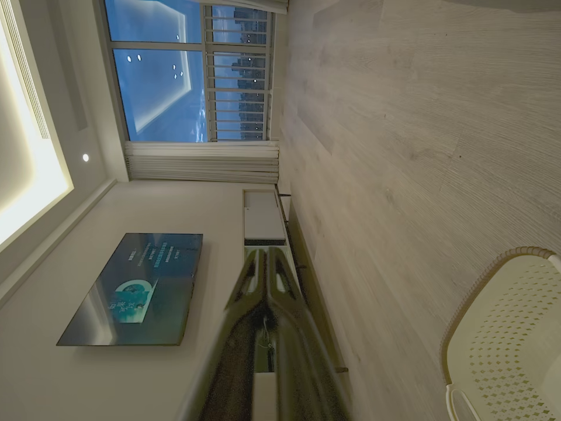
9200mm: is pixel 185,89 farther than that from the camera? No.
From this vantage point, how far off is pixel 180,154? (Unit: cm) About 389.9cm.
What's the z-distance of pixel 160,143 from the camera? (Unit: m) About 3.976m.
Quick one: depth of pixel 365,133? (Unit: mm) About 1246mm.
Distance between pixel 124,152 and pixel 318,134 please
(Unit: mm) About 3072mm.
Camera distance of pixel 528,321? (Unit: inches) About 19.1in.
